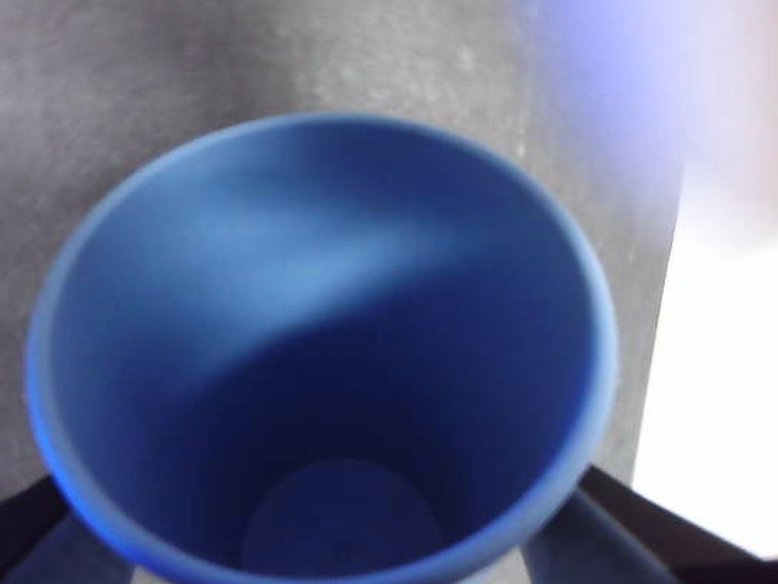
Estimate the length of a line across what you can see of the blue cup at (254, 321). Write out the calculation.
Actual size ≈ 6.9 cm
Opposite edges: (87, 217), (555, 510)
Size in the image = √((555 - 87)² + (510 - 217)²) = 552 px
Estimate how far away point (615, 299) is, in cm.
59.2
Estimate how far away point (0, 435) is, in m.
0.18
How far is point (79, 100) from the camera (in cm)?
17.5
